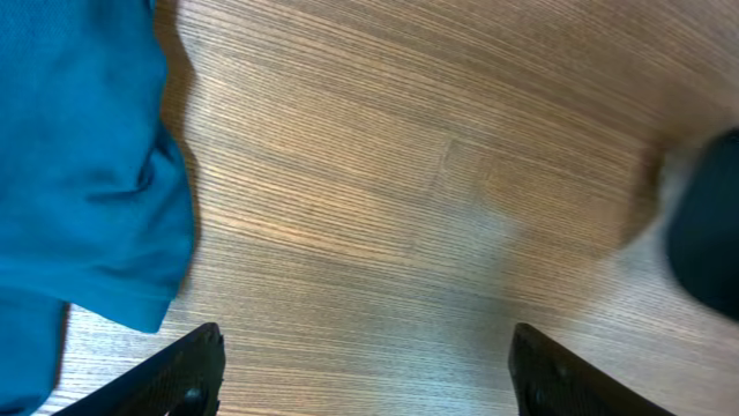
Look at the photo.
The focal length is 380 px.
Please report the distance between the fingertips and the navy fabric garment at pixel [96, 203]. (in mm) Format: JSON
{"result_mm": 162}
